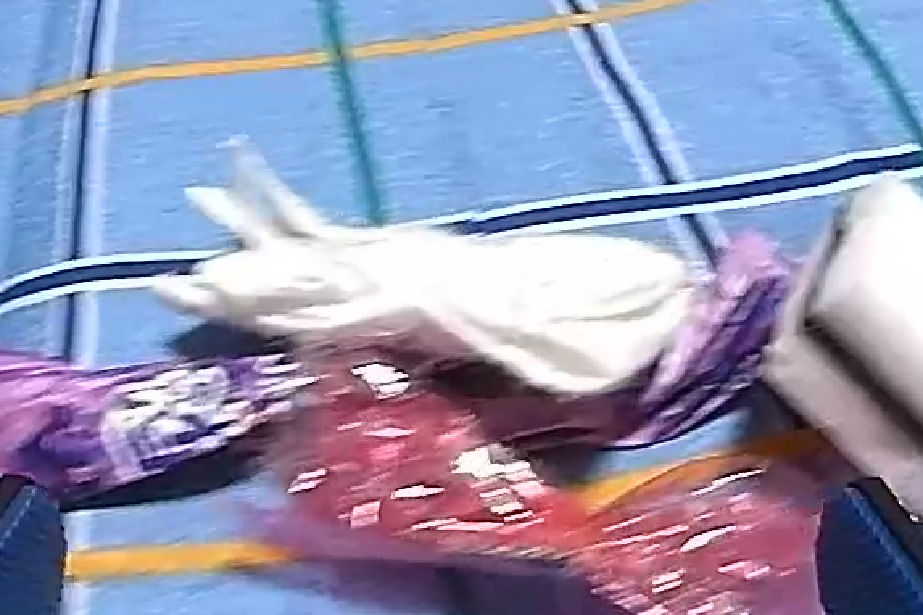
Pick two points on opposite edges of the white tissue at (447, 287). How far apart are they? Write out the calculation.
True size ≈ 8.8 cm
Endpoints: (232, 234), (668, 342)
Apparent size = sqrt((668 - 232)^2 + (342 - 234)^2) = 449 px
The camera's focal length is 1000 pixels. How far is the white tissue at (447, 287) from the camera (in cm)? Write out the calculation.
Distance = focal length * true size / apparent size = 1000 * 8.8 / 449 = 19.6 cm
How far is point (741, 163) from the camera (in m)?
0.258
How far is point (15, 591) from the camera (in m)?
0.095
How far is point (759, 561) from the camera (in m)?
0.151
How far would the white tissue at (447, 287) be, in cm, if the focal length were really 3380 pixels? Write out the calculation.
Distance = focal length * true size / apparent size = 3380 * 8.8 / 449 = 66.2 cm
